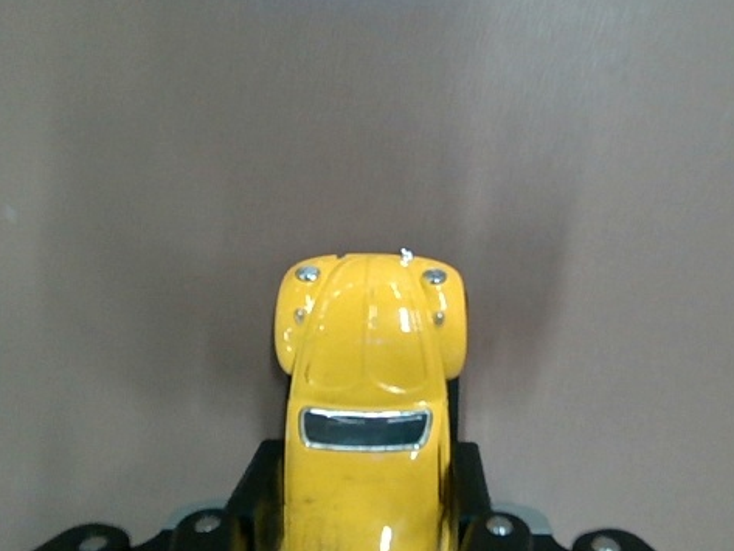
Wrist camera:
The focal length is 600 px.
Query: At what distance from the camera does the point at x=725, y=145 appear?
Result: about 15.0 centimeters
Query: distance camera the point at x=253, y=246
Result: about 15.9 centimeters
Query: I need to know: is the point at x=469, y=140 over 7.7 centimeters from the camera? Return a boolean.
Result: true
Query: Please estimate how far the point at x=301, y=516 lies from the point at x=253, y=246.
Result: about 6.7 centimeters
